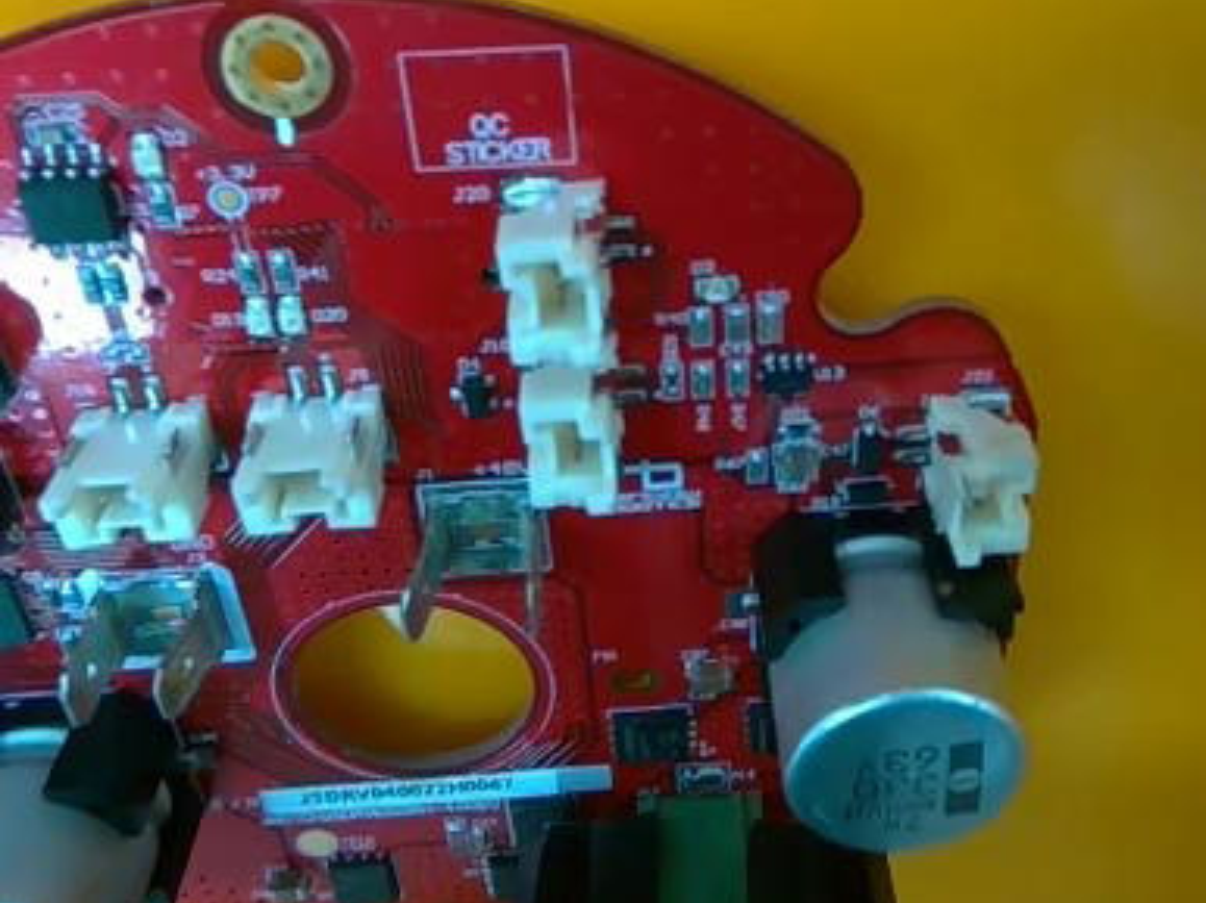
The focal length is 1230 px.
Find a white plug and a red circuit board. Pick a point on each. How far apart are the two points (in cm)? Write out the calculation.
White plug: pixel (982, 482), depth: about 8.4 cm
Red circuit board: pixel (388, 217), depth: about 8.1 cm
Gap in the image plane: about 4.4 cm
Depth gap = 8.4 - 8.1 = 0.3 cm
Distance = sqrt(gap in the image plane^2 + depth gap^2) = sqrt(4.4^2 + 0.3^2) = 4.4 cm
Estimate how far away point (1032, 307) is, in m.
0.091
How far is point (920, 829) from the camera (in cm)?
8.5
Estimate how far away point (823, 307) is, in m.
0.086
